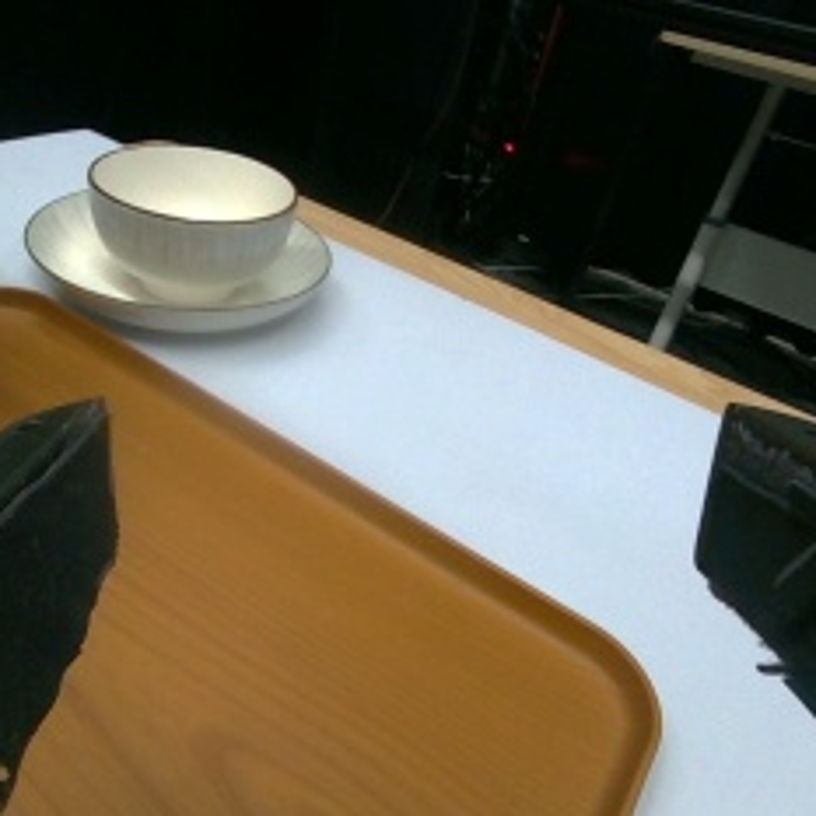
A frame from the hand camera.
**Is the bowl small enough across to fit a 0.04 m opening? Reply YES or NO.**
NO

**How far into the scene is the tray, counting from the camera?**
approx. 0.26 m

